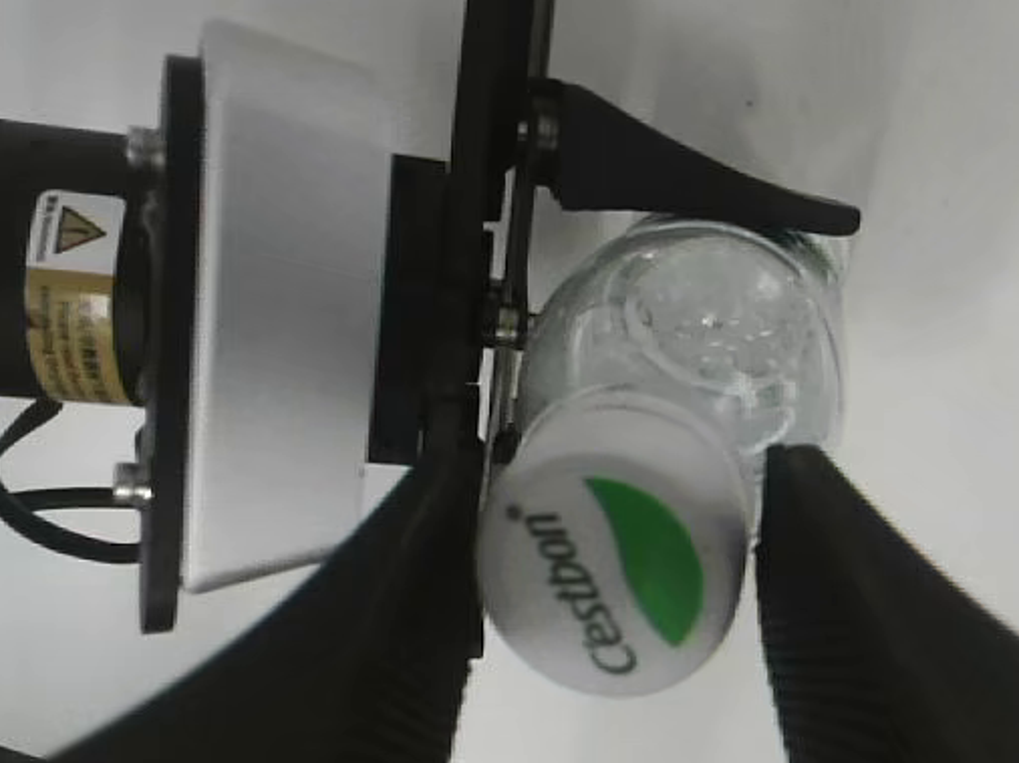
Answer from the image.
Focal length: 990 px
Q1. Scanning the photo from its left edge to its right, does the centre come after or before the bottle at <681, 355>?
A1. Before.

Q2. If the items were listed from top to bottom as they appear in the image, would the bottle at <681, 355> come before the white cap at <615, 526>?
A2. Yes.

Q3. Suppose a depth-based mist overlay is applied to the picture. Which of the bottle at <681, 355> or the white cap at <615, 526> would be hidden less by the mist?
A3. The white cap.

